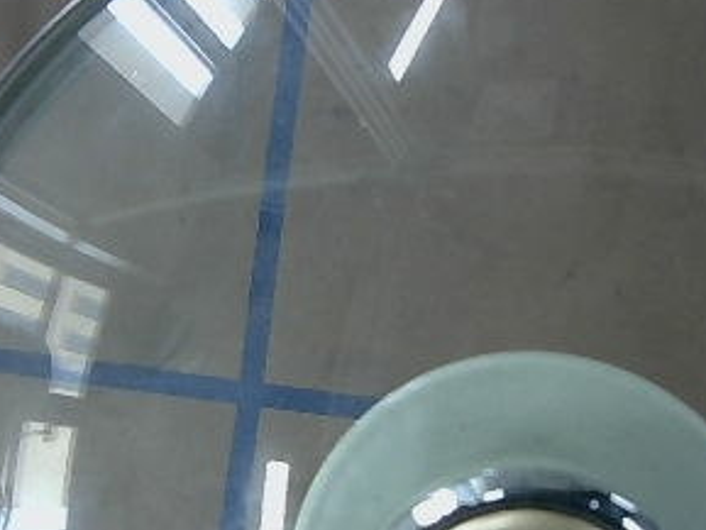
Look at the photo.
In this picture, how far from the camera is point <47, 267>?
8.7 inches

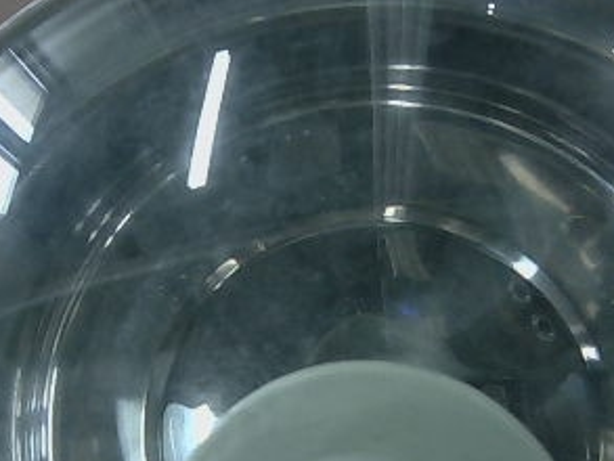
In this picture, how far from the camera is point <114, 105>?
7.8 inches

